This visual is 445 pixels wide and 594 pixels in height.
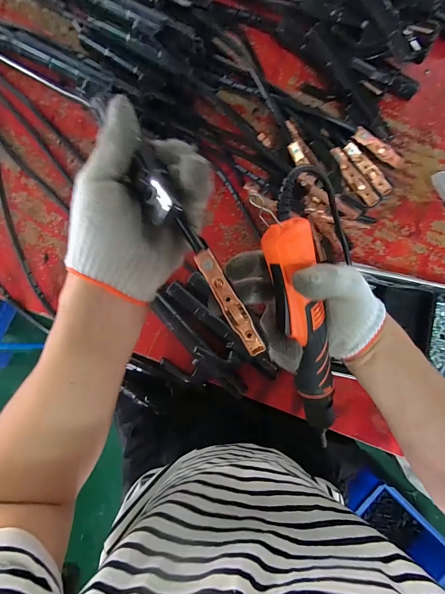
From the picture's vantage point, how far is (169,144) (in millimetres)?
227

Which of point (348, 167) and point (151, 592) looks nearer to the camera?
point (151, 592)

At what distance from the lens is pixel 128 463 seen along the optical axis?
19.08 inches

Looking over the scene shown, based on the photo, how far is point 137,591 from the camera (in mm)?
211

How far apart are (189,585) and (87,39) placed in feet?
2.197

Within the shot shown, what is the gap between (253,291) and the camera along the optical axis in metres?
0.298

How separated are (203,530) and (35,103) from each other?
0.613 metres

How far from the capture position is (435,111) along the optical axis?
486 millimetres

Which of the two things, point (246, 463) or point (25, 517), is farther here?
point (246, 463)

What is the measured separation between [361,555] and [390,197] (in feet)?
1.496

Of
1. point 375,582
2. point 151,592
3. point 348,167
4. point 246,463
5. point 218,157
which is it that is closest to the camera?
point 151,592

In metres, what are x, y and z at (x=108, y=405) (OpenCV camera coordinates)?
(-0.105, 0.100, 0.271)

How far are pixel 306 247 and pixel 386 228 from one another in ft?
0.926

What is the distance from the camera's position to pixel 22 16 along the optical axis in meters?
0.474

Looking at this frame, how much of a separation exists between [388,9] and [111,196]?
44.5cm

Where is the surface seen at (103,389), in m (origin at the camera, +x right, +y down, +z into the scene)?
(-0.105, 0.082, 0.262)

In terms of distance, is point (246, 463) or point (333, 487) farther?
point (333, 487)

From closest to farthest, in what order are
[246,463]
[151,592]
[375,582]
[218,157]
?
1. [151,592]
2. [375,582]
3. [246,463]
4. [218,157]

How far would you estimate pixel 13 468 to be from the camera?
0.852 ft

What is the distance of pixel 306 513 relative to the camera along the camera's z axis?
0.304 m

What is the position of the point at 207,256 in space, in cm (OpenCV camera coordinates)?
(-1.2, -3.2, 23.7)

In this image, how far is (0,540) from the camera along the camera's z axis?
0.731 feet

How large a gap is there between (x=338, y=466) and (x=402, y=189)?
45.7cm
